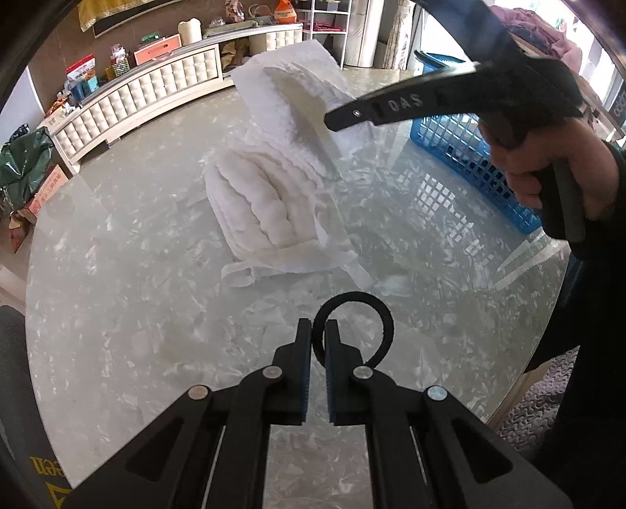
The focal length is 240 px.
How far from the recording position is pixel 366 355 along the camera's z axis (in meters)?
0.161

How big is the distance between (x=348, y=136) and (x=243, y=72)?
4.03 inches

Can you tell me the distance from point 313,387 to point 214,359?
2.88 inches

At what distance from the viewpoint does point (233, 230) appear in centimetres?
18.9

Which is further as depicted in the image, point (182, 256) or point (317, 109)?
point (182, 256)

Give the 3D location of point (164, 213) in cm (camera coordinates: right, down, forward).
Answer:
(-15.5, -5.0, 20.6)

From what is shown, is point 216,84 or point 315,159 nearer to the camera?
point 315,159

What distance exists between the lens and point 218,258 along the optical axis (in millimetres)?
188

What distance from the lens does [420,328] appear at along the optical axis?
17.1 cm

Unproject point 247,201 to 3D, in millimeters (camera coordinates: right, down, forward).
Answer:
(-58, -52, 193)

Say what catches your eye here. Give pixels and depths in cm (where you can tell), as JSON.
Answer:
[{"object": "blue basket", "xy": [470, 157], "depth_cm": 22.5}, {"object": "white strip", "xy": [282, 264], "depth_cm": 16.7}, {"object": "raised cloth", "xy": [297, 94], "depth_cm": 14.1}, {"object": "black elastic ring", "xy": [385, 313]}]

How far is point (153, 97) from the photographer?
2.913 ft

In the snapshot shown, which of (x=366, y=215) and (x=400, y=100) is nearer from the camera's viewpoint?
(x=400, y=100)

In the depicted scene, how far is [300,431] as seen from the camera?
0.133 meters

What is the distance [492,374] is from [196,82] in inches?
66.96

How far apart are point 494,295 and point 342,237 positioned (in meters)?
0.163

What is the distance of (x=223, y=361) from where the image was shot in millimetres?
152

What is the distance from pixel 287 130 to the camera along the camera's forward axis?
14.8 cm
